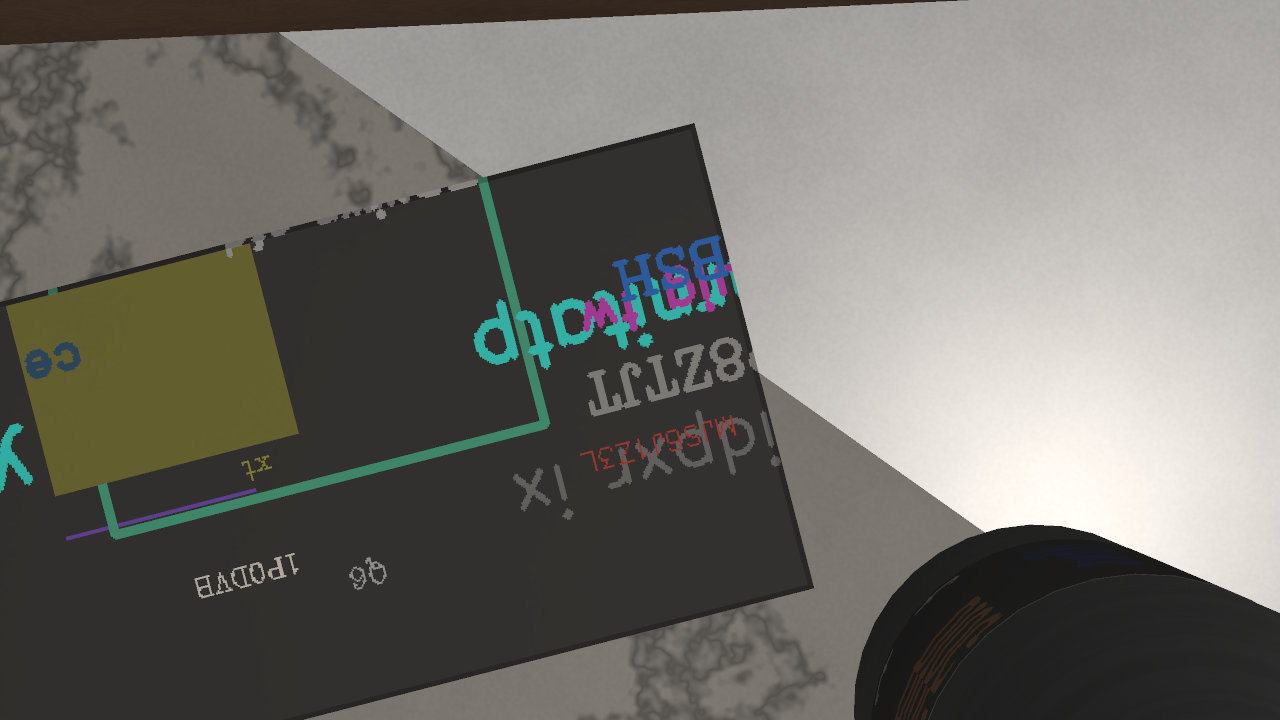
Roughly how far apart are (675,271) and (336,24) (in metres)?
0.095

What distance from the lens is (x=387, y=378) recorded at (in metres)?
0.467

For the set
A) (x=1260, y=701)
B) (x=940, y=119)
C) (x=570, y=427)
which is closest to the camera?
(x=1260, y=701)

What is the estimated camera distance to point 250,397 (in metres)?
0.467

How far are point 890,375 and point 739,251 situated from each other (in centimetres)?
3.2

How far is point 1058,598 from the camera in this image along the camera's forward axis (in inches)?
16.49

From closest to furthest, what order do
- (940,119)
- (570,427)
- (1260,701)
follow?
(1260,701) < (570,427) < (940,119)

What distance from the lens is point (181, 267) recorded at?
46.7 cm

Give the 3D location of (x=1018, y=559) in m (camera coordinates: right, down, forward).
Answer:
(0.055, 0.029, 0.480)

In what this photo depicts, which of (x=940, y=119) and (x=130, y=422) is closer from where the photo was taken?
(x=130, y=422)

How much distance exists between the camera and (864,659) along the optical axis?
0.534m

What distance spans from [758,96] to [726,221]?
0.83 inches

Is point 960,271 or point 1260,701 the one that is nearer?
point 1260,701

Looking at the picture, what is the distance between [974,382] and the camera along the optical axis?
0.541 m

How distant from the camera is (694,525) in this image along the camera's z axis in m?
0.467

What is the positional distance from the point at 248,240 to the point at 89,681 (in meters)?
0.066

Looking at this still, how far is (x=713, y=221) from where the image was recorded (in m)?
0.467

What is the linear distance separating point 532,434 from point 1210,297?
13.3 cm

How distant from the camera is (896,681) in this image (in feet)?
1.566

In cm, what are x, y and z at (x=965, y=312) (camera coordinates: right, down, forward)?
(5.3, -0.8, 54.1)

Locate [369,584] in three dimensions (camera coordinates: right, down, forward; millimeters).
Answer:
(-38, 32, 467)

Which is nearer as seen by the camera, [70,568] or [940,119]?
[70,568]
